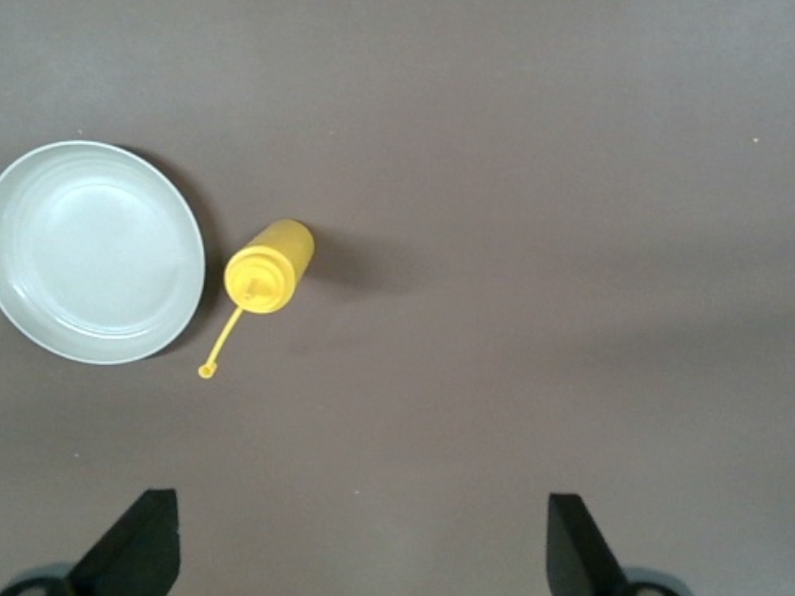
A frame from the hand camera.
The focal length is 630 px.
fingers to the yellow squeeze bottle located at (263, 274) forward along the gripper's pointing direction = 26.1 cm.
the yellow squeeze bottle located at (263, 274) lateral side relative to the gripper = Left.
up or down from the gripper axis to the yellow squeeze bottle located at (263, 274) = Up.
